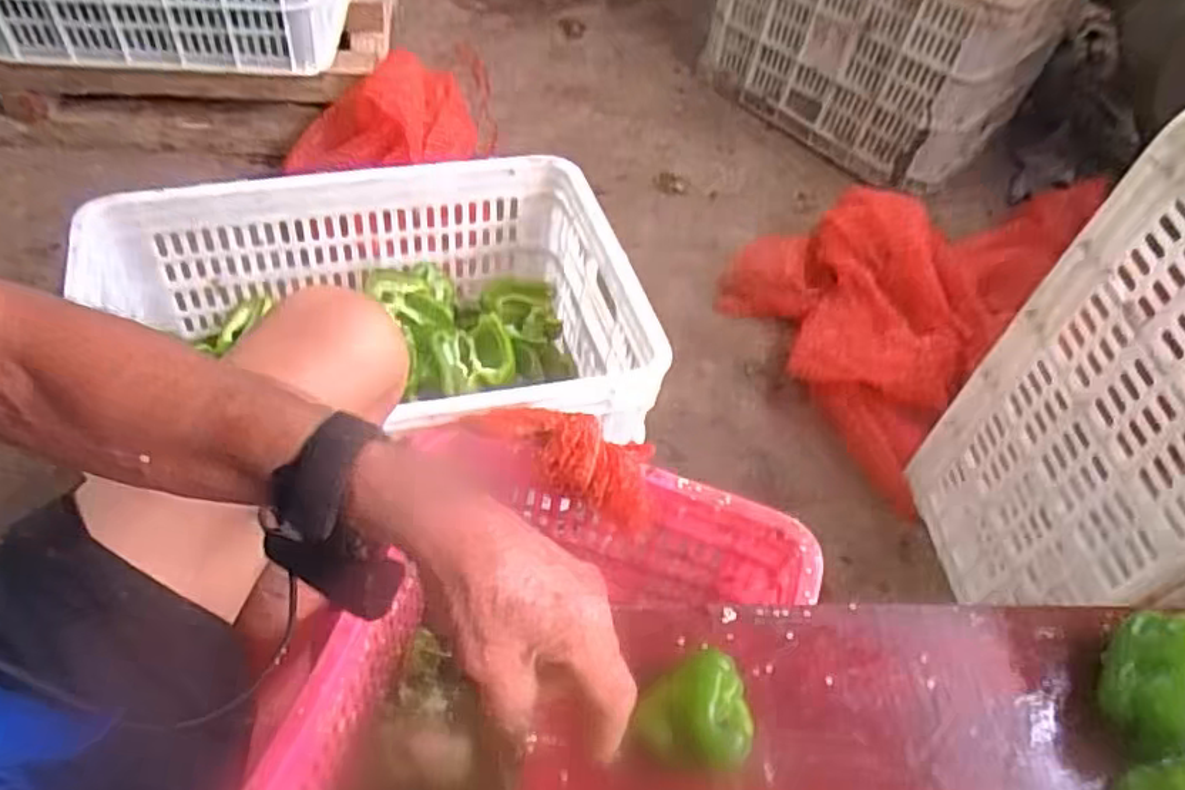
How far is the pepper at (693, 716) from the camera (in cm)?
53.2
